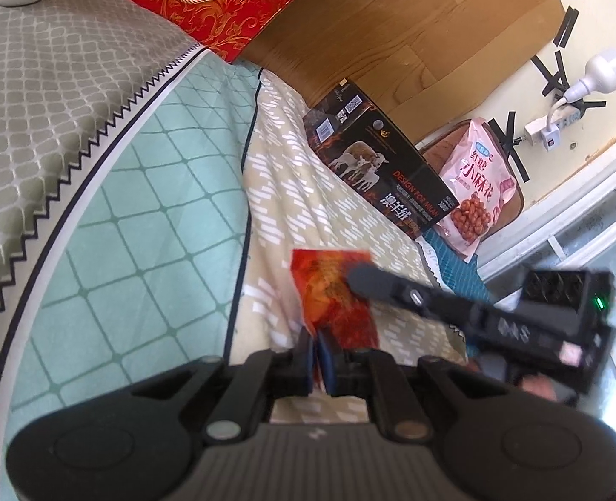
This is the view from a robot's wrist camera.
closer one? the pink snack bag seen at <477, 186> / the red-orange snack packet seen at <335, 297>
=> The red-orange snack packet
closer one? the power strip seen at <537, 129> / the spot at pixel <188, 245>
=> The spot at pixel <188, 245>
closer one? the spot at pixel <206, 233> / the spot at pixel <184, 22>
=> The spot at pixel <206, 233>
closer one? the spot at pixel <169, 279> / the spot at pixel <101, 70>
=> The spot at pixel <169, 279>
closer one? the spot at pixel <139, 190> / the spot at pixel <579, 147>
=> The spot at pixel <139, 190>
Please determine how far apart the pink snack bag seen at <477, 186> and the spot at pixel <101, 70> are.
=> 588 mm
